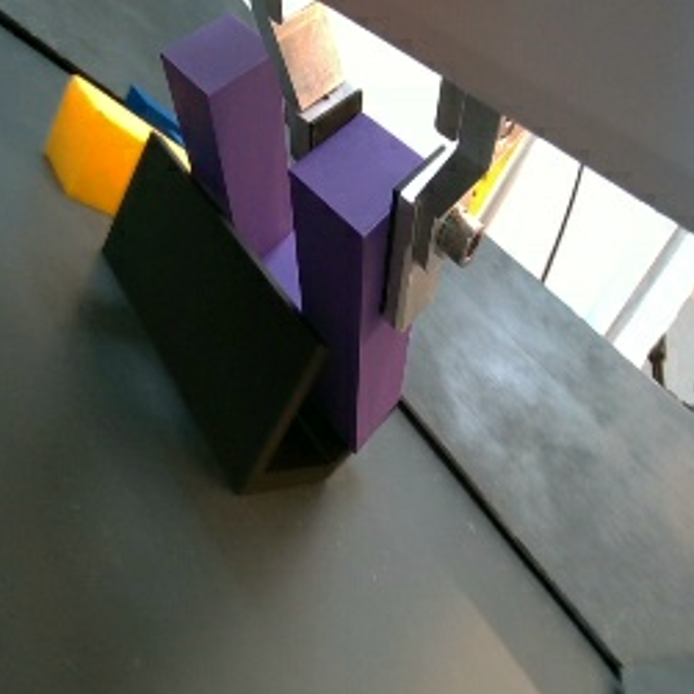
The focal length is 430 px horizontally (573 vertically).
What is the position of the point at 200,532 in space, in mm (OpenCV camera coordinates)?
(-42, 40, 123)

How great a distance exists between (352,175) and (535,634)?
0.686 ft

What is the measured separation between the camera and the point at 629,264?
1.567 ft

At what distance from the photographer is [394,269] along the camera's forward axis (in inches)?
6.05

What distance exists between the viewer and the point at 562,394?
381mm

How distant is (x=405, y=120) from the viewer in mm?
639

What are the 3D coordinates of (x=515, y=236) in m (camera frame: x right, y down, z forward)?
(0.216, -0.106, 0.559)

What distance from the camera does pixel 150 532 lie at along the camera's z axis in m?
0.111

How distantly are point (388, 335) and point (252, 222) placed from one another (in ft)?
0.302

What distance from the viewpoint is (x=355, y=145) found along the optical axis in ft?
0.525

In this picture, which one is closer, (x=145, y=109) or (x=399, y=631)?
(x=399, y=631)

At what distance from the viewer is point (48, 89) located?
31.4 centimetres

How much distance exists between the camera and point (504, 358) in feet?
1.298

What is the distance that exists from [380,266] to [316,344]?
3.5cm

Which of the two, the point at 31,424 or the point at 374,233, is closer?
the point at 31,424

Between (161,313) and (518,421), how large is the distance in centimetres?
29.4

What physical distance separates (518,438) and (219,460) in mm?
276

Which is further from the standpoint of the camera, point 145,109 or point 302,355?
point 145,109

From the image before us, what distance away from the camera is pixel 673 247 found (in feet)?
1.500

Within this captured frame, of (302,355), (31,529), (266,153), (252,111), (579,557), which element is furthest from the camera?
(579,557)

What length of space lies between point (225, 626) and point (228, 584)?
0.010 metres

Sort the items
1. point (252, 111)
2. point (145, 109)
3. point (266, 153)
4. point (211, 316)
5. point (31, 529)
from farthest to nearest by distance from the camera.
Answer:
point (145, 109) > point (266, 153) > point (252, 111) > point (211, 316) > point (31, 529)

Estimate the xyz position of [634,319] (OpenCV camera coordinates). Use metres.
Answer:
(0.312, -0.023, 0.473)
